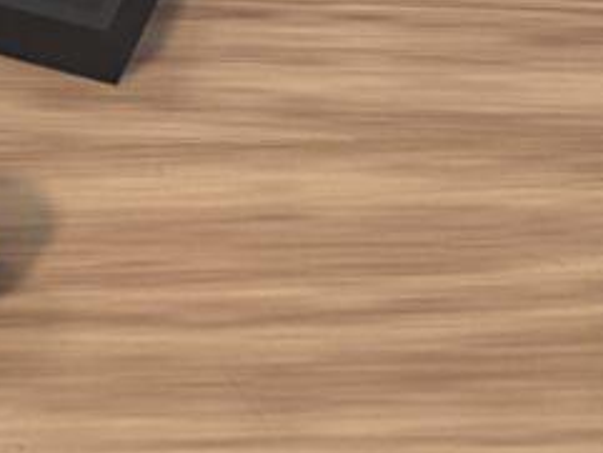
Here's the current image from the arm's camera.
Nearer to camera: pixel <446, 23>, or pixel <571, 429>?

pixel <571, 429>

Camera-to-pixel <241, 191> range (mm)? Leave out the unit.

204

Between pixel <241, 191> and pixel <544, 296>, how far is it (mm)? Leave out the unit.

66

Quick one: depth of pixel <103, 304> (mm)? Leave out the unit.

189

